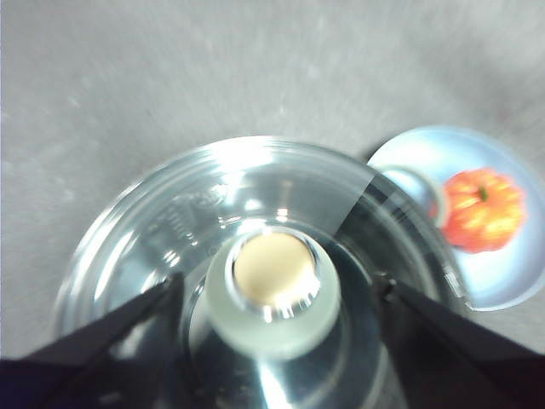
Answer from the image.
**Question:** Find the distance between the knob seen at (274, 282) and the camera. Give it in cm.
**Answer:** I'd estimate 18.0 cm.

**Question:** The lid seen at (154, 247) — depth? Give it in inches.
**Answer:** About 10.9 in from the camera.

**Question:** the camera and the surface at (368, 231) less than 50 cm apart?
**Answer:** yes

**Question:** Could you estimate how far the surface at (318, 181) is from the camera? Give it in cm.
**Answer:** Its depth is about 29.3 cm.

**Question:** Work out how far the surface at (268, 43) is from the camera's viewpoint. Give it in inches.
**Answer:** 20.4 in, roughly.

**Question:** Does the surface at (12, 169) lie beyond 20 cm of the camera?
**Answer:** yes

